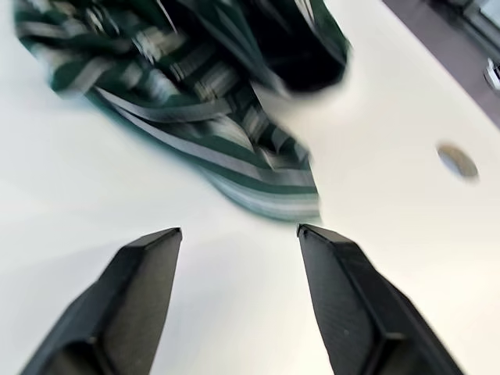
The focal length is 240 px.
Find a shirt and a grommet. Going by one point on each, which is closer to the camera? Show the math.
Shirt: at (210, 117), depth ≈ 18.2 cm
Grommet: at (457, 160), depth ≈ 27.4 cm
Compare the depths: 18.2 < 27.4
Answer: shirt
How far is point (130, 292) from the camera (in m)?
0.06
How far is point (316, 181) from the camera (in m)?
0.20
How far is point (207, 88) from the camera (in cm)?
18.9
